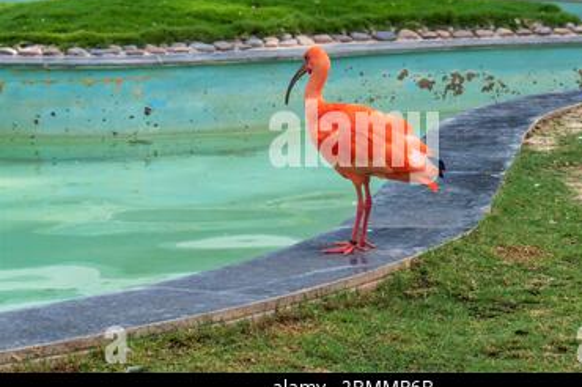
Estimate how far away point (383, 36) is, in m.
16.36
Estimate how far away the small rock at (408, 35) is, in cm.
1659.4
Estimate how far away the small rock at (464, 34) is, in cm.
1700.0
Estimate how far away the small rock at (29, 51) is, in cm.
1400.0
